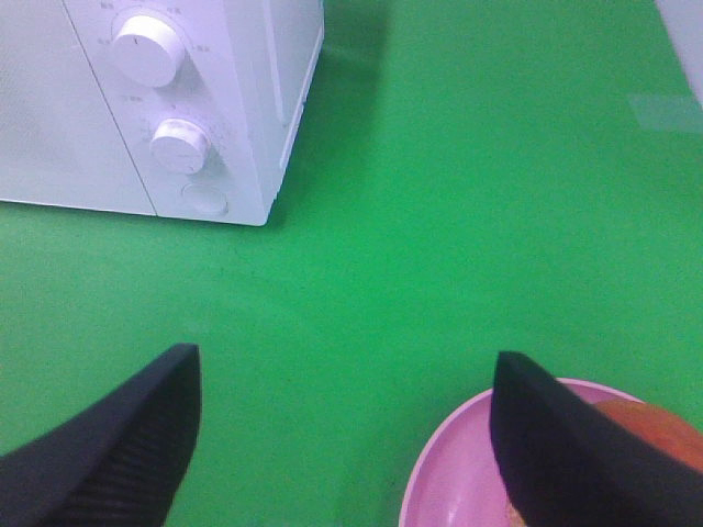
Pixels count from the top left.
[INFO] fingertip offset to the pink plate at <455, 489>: right 2.5 inches, down 7.0 inches and forward 5.9 inches
